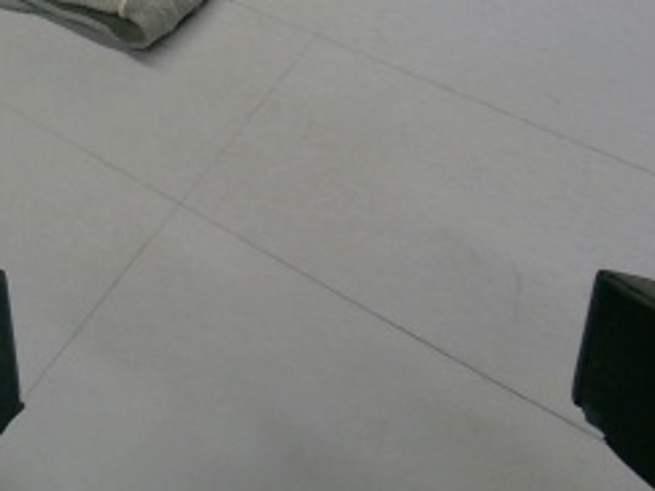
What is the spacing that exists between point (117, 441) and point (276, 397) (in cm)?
4.8

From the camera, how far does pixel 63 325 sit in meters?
0.177

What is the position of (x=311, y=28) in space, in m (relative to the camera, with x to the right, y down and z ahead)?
(-0.007, -0.088, 0.241)

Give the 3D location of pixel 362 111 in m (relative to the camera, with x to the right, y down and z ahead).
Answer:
(0.012, -0.049, 0.222)

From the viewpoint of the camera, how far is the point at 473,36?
243mm

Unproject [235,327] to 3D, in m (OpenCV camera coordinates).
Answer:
(-0.029, 0.026, 0.180)

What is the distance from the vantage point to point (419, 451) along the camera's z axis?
0.549 feet

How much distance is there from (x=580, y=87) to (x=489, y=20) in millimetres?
45

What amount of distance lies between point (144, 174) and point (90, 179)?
20 millimetres

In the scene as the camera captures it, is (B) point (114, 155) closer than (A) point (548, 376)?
No

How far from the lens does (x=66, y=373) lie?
170 mm

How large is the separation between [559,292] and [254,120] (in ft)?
0.388

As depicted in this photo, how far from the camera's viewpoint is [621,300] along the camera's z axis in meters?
0.088

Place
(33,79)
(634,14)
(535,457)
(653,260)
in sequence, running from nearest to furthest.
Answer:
(535,457)
(653,260)
(33,79)
(634,14)

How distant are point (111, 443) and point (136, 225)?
0.239ft

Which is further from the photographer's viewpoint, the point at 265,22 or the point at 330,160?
the point at 265,22

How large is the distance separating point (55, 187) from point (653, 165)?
0.208m

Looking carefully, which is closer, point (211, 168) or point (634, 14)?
point (211, 168)

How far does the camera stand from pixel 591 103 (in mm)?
229

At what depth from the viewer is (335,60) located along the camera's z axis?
0.766 feet

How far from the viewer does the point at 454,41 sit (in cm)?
24.1

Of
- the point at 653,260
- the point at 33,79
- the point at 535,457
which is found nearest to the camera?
the point at 535,457

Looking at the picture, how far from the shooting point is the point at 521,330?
7.34 inches
